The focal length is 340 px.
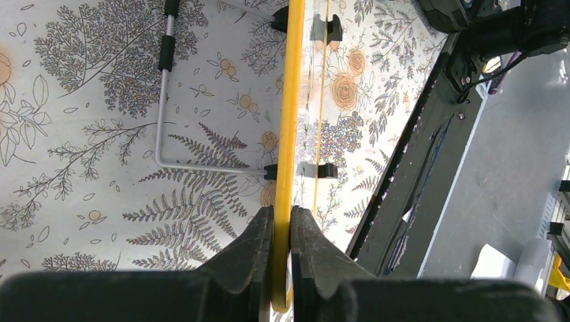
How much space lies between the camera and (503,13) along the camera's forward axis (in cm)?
48.2

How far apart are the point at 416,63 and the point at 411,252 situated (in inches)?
10.19

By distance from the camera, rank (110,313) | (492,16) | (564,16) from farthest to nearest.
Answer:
(492,16) → (564,16) → (110,313)

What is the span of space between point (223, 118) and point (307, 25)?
0.178 m

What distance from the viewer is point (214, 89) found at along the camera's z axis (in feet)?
0.990

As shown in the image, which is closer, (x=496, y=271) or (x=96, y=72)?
(x=96, y=72)

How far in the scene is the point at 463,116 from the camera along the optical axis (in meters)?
0.524

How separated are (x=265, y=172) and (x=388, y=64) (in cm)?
22.6

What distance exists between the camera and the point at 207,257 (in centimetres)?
29.6

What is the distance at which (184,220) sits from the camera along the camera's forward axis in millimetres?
285

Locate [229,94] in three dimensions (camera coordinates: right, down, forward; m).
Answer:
(-0.050, -0.060, 0.309)

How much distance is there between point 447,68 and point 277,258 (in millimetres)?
478

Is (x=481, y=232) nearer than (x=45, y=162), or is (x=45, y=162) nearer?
(x=45, y=162)

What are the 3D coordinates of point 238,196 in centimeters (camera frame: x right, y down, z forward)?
(-4.3, 3.3, 31.3)

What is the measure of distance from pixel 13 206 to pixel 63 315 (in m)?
0.248

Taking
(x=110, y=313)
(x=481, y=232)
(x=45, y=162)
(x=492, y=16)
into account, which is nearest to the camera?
(x=110, y=313)

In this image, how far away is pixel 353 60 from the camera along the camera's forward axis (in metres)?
0.396

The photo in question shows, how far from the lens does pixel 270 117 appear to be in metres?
0.333

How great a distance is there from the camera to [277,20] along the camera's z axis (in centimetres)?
33.6

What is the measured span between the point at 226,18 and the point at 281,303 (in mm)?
267

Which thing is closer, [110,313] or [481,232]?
[110,313]

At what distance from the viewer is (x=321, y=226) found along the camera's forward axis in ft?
1.205

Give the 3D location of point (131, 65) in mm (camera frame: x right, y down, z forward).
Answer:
(-118, -73, 264)
